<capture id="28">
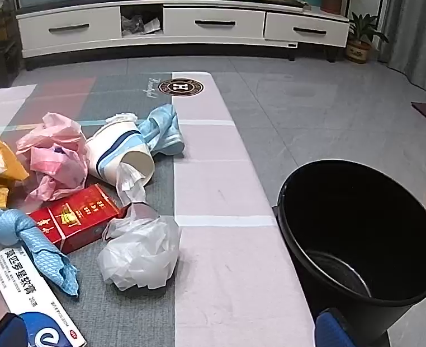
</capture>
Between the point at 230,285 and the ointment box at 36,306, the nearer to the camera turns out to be the ointment box at 36,306.
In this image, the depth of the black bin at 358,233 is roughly 0.494m.
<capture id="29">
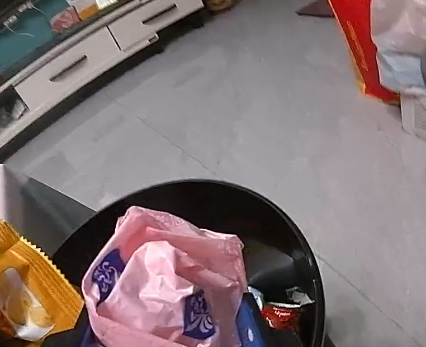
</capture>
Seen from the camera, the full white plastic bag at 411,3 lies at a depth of 0.550m.
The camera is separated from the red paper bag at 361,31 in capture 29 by 0.839m.
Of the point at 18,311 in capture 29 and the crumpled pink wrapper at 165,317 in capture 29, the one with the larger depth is the point at 18,311 in capture 29.
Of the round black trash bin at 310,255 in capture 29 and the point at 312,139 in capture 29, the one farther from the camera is the point at 312,139 in capture 29.
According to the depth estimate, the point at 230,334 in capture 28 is 0.259m from the camera.
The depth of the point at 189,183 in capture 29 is 0.266m.
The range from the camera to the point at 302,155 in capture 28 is 1.258m.
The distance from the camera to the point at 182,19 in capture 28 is 1.841m.
